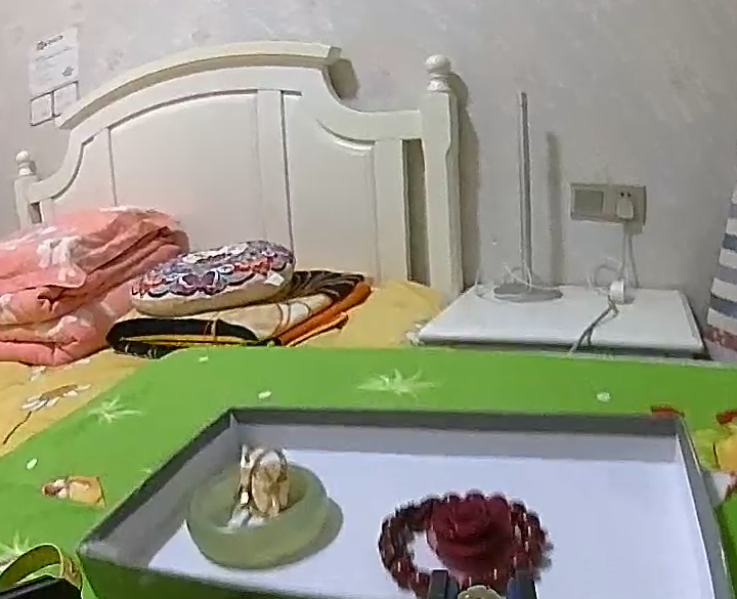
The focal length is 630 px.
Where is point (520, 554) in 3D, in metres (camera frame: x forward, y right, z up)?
(0.258, 0.066, -0.112)

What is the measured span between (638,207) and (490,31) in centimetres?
54.4

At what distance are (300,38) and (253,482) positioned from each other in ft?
4.871

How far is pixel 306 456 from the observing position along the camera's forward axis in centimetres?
39.8

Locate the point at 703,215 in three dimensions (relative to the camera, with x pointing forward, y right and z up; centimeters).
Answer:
(130.3, 75.0, 22.3)

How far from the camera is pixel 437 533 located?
27.6cm

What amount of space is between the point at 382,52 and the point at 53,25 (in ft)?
4.201

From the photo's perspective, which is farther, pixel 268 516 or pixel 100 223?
pixel 100 223

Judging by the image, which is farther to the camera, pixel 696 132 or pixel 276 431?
pixel 696 132

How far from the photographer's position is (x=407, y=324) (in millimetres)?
1308

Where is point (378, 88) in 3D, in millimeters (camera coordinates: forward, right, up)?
(1532, 8, 532)

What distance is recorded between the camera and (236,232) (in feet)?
5.690

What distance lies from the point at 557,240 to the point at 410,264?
36.3 cm

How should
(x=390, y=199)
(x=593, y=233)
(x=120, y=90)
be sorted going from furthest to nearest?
(x=120, y=90)
(x=390, y=199)
(x=593, y=233)

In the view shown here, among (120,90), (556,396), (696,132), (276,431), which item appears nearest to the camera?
(276,431)

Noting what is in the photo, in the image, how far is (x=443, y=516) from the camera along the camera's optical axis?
0.927 ft

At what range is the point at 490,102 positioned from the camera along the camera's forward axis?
1436 millimetres

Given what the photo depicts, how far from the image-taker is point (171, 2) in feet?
5.596

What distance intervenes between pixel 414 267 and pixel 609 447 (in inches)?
49.27

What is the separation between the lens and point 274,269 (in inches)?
52.72

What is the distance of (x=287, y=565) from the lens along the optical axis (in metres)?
0.288

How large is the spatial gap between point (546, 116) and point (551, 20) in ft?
0.776

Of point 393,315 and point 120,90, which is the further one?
point 120,90
